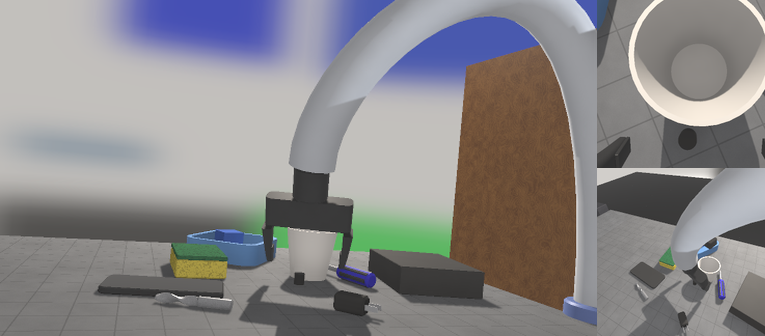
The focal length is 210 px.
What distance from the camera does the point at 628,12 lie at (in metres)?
0.197

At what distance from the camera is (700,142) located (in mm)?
183

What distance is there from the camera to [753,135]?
180 mm

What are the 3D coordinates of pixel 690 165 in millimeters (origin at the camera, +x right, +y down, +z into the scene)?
(9, 71, 182)

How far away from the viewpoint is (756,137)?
18.0 cm

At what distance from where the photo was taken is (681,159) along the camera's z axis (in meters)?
0.183

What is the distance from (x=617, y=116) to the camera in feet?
0.623

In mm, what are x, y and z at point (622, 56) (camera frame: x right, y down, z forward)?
(-54, -25, 194)

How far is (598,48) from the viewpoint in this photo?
19.7 cm

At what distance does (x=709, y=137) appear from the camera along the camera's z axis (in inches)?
7.19

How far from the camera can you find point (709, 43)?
7.13 inches
